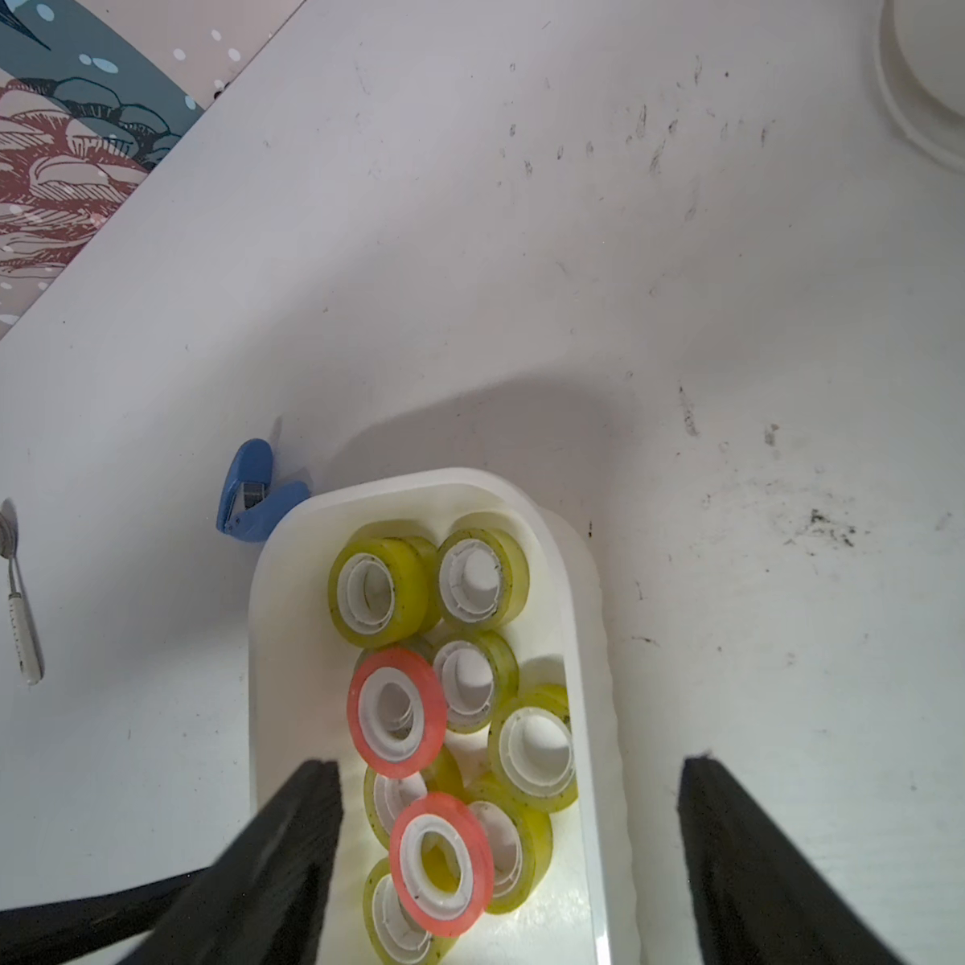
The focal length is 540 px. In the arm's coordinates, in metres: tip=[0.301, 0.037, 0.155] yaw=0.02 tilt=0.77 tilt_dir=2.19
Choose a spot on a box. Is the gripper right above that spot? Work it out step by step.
Box: at (299, 637)
Spot straight below the gripper: (674, 660)
Gap right in the image ≈ -0.170 m
Gap up in the image ≈ 0.001 m
Image right, in the arm's axes = (cos(yaw), sin(yaw)) = (cos(0.02), sin(0.02)) = (1.000, 0.020)
Image up, in the arm's axes = (-sin(yaw), cos(yaw)) = (-0.020, 1.000)
Move = gap right × image right + gap up × image up = -0.170 × (1.000, 0.020) + 0.001 × (-0.020, 1.000) = (-0.170, -0.002) m
Goal = tip + move = (0.301, 0.037) + (-0.170, -0.002) = (0.131, 0.035) m
Distance to move = √((-0.170)² + (-0.002)²) = 0.170 m
Lined up (within 0.02 m)? 0.170 ≥ 0.02, so no
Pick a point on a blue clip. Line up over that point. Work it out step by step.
Blue clip: at (251, 492)
Spot straight below the gripper: (674, 660)
Gap right in the image ≈ -0.256 m
Gap up in the image ≈ 0.076 m
Image right, in the arm's axes = (cos(yaw), sin(yaw)) = (cos(0.02), sin(0.02)) = (1.000, 0.020)
Image up, in the arm's axes = (-sin(yaw), cos(yaw)) = (-0.020, 1.000)
Move = gap right × image right + gap up × image up = -0.256 × (1.000, 0.020) + 0.076 × (-0.020, 1.000) = (-0.258, 0.071) m
Goal = tip + move = (0.301, 0.037) + (-0.258, 0.071) = (0.043, 0.108) m
Distance to move = √((-0.258)² + 0.071²) = 0.268 m
Lined up before the move (within 0.02 m)? 0.268 ≥ 0.02, so no
